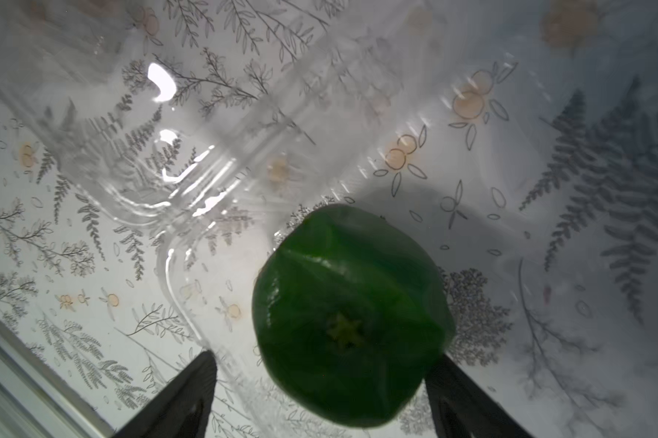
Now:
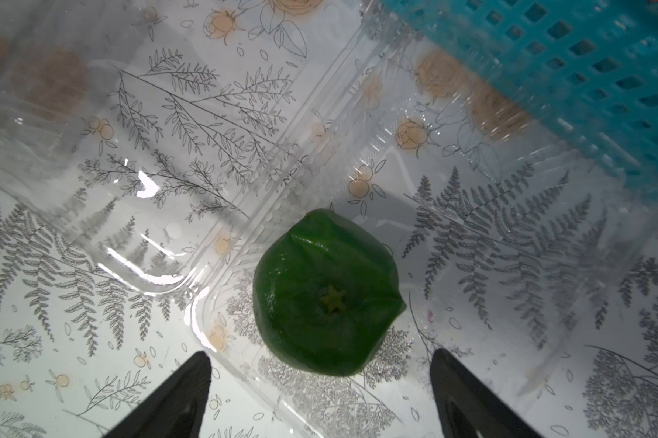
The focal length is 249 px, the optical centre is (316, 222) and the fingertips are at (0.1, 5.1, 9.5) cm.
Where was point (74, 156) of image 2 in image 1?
[119, 57]
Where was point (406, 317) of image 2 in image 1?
[510, 291]
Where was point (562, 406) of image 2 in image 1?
out of view
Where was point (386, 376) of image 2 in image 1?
[469, 358]
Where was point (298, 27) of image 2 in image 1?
out of view
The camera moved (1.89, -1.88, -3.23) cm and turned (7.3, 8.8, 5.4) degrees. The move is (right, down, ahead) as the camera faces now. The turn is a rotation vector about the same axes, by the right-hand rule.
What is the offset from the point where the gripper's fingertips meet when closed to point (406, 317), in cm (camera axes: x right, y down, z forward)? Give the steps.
Same point in image 1: (510, 291)
Lens distortion: small
Corrected for the turn = (510, 291) rotated by (-7.3, -8.8, -5.4) degrees = (467, 302)
Shift in x = 467 − 406 = 61 px
Pixels from centre = 467 − 316 = 151 px
Depth = (focal length × move right − pixels from centre × move ahead) / shift = (249 × 1.89 − 151 × (-3.23)) / 61 = (470.61 − (-487.73)) / 61 = 958.34 / 61 = 15.7 cm
Right of the camera ≈ 5.7 cm
Down from the camera ≈ 5.6 cm
Offset = (right, down, depth) − fingertips = (5.7, 5.6, 15.7) − (0.1, 5.1, 9.5) = (5.6, 0.5, 6.2) cm
Would the fingertips close on that exact spot? no
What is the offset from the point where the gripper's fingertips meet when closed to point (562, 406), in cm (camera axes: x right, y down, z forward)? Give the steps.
Same point in image 1: out of view, so can't triangulate
Estimated depth ≈ 15.2 cm
Right of the camera ≈ 15.1 cm
Down from the camera ≈ 10.6 cm
Offset = (right, down, depth) − fingertips = (15.1, 10.6, 15.2) − (0.1, 5.1, 9.5) = (15.0, 5.5, 5.7) cm
Would the fingertips close on that exact spot? no
